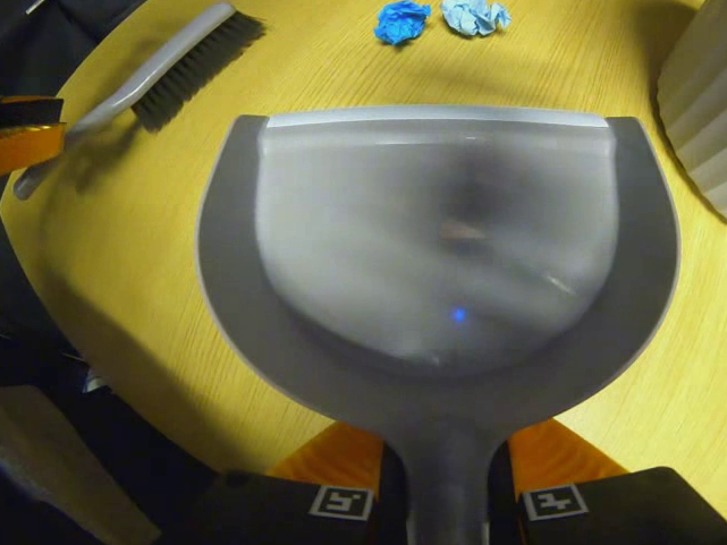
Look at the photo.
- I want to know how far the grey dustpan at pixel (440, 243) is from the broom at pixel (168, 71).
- 274 mm
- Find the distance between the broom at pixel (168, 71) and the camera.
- 227 mm
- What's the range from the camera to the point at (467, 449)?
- 98 mm
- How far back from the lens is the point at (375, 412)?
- 122 mm
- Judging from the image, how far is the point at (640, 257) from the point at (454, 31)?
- 232 mm
